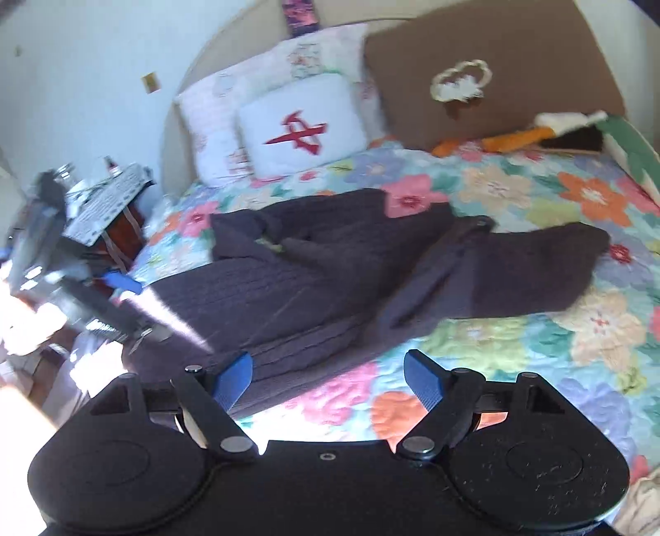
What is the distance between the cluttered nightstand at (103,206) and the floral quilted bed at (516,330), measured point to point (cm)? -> 145.7 cm.
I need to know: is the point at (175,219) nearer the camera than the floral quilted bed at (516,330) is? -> Nope.
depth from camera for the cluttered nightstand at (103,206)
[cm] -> 104.8 cm.
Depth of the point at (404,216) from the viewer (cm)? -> 54.4 cm.
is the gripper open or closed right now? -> it's open
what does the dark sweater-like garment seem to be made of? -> knitted fabric
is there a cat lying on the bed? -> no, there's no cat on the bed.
